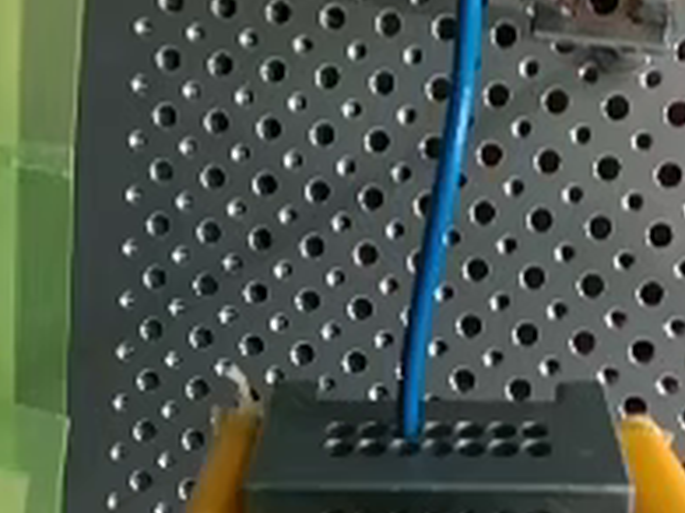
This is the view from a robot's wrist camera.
> Depth-wise, which is further back, the spot at pixel (33,483) or the spot at pixel (567,300)?
The spot at pixel (33,483).
> How far back from the lens is the spot at pixel (679,61) (centimeters)?
Approximately 33.9 cm.
> Give me the depth of the spot at pixel (490,289). Give it in centimeters.
Approximately 36.6 cm.
